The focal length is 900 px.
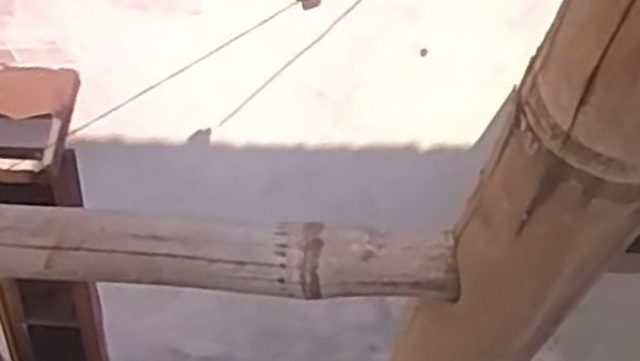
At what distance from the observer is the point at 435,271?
431mm

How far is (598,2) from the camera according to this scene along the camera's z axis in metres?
0.257

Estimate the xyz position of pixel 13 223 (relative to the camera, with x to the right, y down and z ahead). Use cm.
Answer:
(-14.6, 2.0, 43.8)

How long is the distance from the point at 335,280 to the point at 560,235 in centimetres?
12.8

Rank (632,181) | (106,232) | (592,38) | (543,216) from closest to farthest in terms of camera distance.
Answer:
(592,38) < (632,181) < (543,216) < (106,232)

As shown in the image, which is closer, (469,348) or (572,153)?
(572,153)

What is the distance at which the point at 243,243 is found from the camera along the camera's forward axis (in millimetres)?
436

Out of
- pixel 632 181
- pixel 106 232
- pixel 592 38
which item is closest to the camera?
pixel 592 38

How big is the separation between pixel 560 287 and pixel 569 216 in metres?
0.062

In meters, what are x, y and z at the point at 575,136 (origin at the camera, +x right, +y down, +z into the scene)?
(0.085, -0.015, 0.297)

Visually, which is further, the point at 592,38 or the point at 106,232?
the point at 106,232

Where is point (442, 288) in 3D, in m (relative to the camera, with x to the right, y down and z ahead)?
(0.060, 0.052, 0.437)

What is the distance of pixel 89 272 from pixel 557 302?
0.220m

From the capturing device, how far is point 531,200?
13.38 inches

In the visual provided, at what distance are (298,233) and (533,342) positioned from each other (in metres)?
0.126

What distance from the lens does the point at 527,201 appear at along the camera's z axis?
343 mm

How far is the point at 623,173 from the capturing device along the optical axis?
0.300 meters

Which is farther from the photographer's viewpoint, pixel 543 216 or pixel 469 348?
pixel 469 348

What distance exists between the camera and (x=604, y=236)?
33.4 centimetres

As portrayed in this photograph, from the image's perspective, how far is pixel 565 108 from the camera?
0.291 m

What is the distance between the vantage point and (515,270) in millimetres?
391
